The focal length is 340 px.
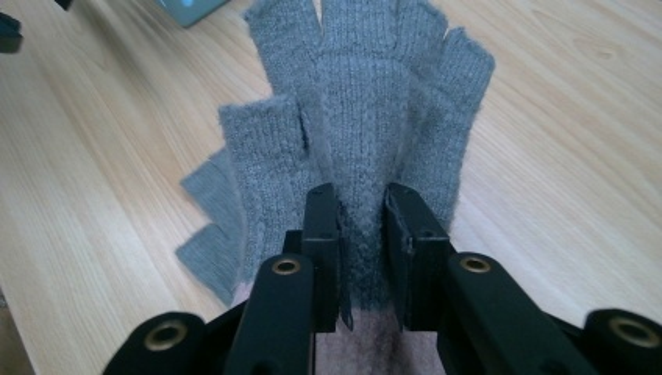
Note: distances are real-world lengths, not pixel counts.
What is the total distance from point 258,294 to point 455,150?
117mm

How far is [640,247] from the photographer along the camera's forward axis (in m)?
0.198

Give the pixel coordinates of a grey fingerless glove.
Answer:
(367, 117)

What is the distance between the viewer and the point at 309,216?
0.085 metres

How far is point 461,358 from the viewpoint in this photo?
6.5cm

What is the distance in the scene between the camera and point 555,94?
0.239 metres

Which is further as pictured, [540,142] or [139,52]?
[139,52]

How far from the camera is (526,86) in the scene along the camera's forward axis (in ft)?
0.797

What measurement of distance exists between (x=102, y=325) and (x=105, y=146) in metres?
0.123

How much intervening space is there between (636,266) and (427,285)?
0.650 feet

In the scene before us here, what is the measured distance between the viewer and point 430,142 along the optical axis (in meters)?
0.148

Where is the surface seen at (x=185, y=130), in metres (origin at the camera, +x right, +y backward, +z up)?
(-0.105, -0.244, 0.041)

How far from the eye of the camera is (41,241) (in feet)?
0.721

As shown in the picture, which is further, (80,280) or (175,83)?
(175,83)

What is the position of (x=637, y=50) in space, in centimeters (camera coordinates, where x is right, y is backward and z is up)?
(22.6, -24.9, 10.0)

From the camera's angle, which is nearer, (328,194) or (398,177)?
(328,194)

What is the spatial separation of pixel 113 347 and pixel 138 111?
16.1cm

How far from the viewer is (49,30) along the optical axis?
288 millimetres
